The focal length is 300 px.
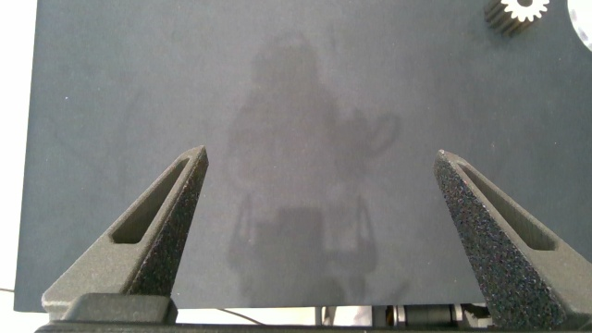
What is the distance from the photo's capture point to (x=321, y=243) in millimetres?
270

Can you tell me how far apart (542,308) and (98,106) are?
0.337 metres

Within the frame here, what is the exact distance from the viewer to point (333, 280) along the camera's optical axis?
0.267m

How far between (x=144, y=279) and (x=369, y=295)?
236 millimetres

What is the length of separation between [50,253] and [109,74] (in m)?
0.173

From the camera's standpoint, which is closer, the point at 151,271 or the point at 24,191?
the point at 151,271

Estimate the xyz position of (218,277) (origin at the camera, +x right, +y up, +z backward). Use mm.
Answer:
(-69, -99, -267)

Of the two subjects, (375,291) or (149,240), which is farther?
(375,291)

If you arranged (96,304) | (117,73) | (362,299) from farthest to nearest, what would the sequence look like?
(117,73)
(362,299)
(96,304)

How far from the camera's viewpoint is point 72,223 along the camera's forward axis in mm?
270

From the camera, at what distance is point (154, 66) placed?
0.287m

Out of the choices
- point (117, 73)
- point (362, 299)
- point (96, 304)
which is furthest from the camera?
point (117, 73)

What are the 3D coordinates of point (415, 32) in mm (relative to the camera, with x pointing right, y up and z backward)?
(117, 130, -292)

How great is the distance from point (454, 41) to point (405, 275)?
22.8cm

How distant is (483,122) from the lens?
0.927 ft

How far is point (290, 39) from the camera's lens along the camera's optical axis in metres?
0.291

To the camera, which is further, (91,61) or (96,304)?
(91,61)

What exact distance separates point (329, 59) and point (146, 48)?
17.8 cm

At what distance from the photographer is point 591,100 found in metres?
0.284

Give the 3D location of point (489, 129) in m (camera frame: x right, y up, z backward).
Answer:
(0.183, 0.034, -0.282)

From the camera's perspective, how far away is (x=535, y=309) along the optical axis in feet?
0.235

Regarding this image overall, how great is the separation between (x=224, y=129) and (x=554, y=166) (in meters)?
0.311

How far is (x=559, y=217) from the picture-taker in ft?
0.896
